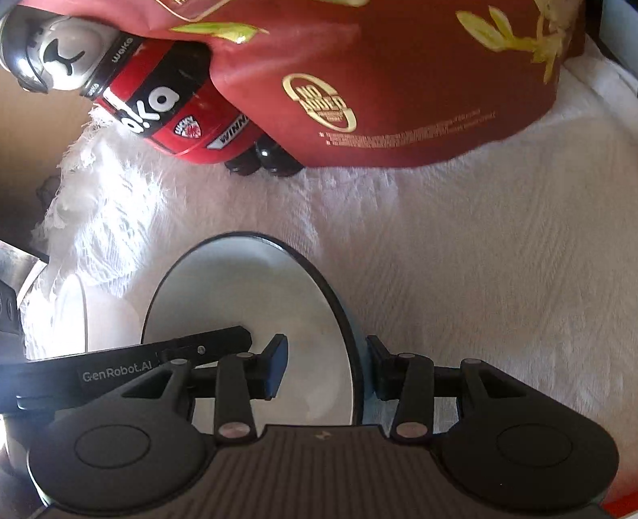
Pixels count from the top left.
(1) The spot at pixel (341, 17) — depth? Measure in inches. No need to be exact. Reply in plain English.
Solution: From where the picture was taken, the spot at pixel (341, 17) is about 3 in away.
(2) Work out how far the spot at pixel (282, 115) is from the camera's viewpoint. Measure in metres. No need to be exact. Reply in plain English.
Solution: From the lens, the spot at pixel (282, 115) is about 0.15 m away.
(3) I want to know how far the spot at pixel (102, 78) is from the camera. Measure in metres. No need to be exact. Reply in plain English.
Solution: Relative to the camera, the spot at pixel (102, 78) sits at a depth of 0.10 m.
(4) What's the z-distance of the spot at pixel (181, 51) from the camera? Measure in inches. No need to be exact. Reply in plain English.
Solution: The spot at pixel (181, 51) lies at roughly 4 in from the camera.
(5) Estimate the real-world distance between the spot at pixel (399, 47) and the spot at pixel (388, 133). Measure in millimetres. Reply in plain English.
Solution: The real-world distance between the spot at pixel (399, 47) and the spot at pixel (388, 133) is approximately 57 mm.
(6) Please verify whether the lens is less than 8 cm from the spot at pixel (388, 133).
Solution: No.
